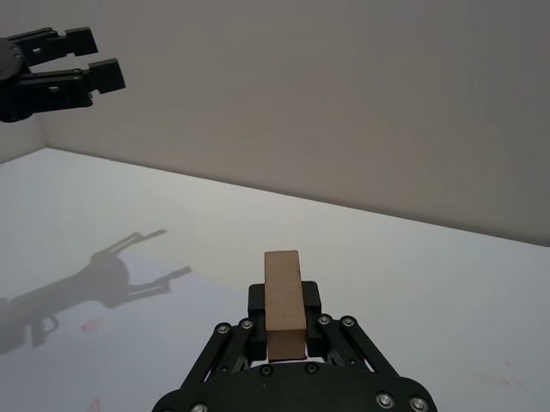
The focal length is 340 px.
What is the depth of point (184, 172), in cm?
56.7
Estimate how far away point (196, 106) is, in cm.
49.7
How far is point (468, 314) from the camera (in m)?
0.293
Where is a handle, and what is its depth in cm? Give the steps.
Position in the image: (284, 300)
Edges: (264, 307), (305, 304)
Size in the image = sqrt((305 - 264)^2 + (307 - 304)^2) = 41 px
Physical size ≈ 1.8 cm
Distance from the camera = focal length * physical size / size in the image = 340 * 1.8 / 41 = 14.9 cm
